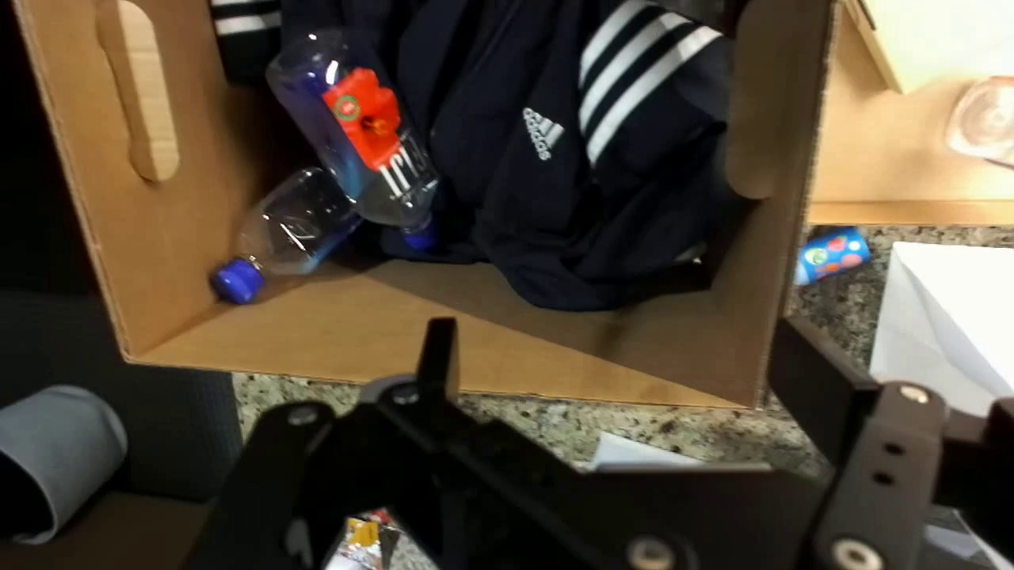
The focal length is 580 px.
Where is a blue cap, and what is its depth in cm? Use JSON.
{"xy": [238, 279], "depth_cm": 42.3}
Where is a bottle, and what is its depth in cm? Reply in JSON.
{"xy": [301, 222], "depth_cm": 45.1}
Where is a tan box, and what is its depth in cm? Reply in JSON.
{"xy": [674, 351], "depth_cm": 36.7}
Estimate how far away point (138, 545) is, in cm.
165.5
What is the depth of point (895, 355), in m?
0.50
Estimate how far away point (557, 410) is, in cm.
49.5
